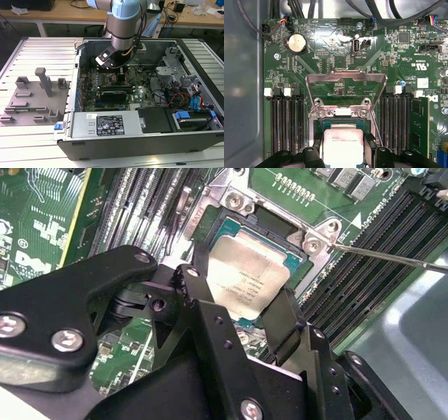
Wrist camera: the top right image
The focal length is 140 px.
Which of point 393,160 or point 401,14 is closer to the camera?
point 393,160

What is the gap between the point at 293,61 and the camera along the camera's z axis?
160 millimetres

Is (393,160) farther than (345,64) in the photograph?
No

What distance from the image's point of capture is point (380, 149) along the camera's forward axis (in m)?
0.104

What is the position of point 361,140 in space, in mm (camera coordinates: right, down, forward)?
(26, 57, 144)

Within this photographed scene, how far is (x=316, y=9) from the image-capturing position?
175mm

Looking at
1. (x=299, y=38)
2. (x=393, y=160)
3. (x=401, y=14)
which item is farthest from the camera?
(x=401, y=14)

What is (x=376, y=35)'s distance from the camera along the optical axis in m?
0.161

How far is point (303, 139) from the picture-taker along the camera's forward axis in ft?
0.525

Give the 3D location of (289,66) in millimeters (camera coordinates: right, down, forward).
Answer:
(-54, -22, 160)

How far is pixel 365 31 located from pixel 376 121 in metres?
0.105

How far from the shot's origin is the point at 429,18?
0.145 m

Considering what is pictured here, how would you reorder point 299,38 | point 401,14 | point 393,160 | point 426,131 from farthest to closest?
point 401,14
point 299,38
point 426,131
point 393,160

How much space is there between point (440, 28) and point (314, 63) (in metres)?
0.142

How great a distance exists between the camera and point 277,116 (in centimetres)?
15.8

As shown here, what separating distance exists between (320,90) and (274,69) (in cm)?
5.9

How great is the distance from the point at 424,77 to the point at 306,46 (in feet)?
0.470

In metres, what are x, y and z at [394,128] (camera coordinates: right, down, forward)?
(0.067, 0.050, 0.159)

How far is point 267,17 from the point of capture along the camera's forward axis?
0.170m

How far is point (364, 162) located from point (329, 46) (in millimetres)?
135

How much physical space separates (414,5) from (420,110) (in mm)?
134

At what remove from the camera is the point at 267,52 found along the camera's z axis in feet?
0.524

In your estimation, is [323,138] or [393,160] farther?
[323,138]
